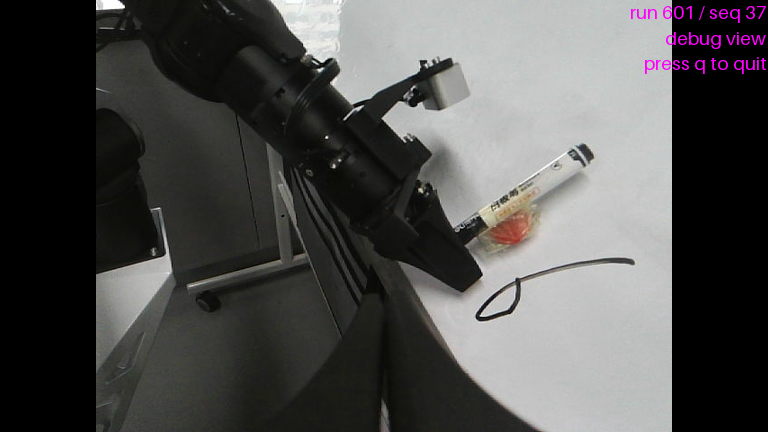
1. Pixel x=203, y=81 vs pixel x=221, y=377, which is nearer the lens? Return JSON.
{"result": "pixel x=203, y=81"}
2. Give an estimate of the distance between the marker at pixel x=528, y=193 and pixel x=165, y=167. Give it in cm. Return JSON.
{"result_cm": 120}
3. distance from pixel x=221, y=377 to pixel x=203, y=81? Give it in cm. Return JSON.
{"result_cm": 137}
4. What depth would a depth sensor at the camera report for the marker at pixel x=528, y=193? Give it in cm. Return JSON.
{"result_cm": 30}
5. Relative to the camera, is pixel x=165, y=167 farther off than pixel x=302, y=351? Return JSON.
{"result": false}
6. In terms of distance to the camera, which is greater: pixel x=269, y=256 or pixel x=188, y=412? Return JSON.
{"result": "pixel x=269, y=256"}
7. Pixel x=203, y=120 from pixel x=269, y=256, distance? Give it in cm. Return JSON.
{"result_cm": 63}
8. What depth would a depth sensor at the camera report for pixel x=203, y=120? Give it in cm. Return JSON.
{"result_cm": 120}
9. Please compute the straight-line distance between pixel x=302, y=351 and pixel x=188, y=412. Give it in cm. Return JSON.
{"result_cm": 37}
